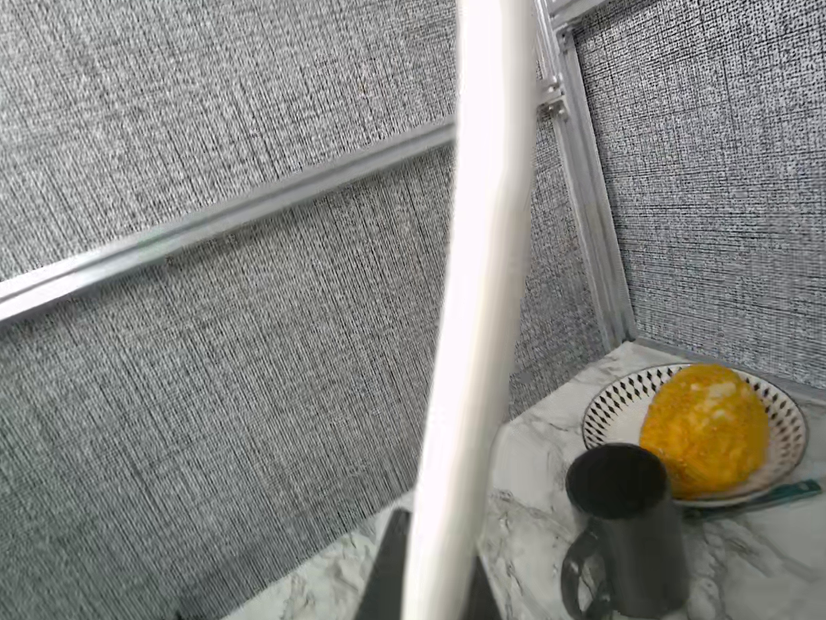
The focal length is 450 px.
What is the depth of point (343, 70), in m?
0.565
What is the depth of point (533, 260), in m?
0.715
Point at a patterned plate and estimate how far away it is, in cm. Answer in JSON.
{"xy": [617, 408], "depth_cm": 56.7}
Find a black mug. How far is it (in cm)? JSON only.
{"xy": [617, 481], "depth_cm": 39.5}
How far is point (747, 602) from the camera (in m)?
0.346
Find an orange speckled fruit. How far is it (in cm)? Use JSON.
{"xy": [707, 419], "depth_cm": 42.8}
